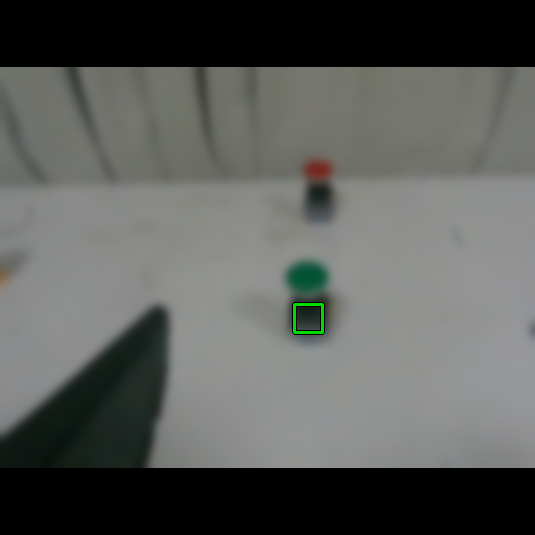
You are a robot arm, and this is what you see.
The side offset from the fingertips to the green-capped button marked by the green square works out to 0.002 m left.
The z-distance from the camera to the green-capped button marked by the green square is 0.407 m.
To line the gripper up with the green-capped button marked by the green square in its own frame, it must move 0.221 m down.
